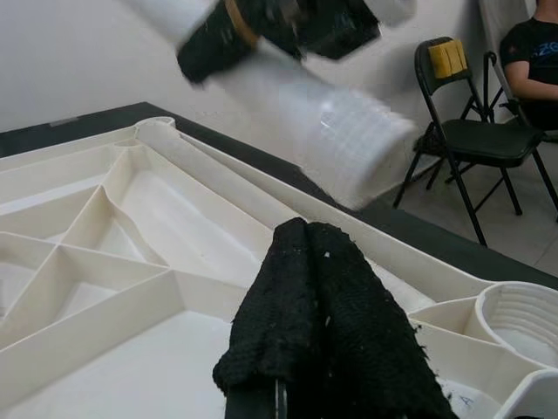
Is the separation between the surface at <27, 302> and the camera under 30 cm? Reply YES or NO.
YES
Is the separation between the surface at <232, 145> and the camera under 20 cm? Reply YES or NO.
NO
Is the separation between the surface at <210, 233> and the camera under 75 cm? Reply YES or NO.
YES
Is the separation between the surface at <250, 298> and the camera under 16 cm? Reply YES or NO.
YES
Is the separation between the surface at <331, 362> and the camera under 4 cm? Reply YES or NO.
NO
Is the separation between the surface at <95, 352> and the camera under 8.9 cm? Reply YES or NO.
NO
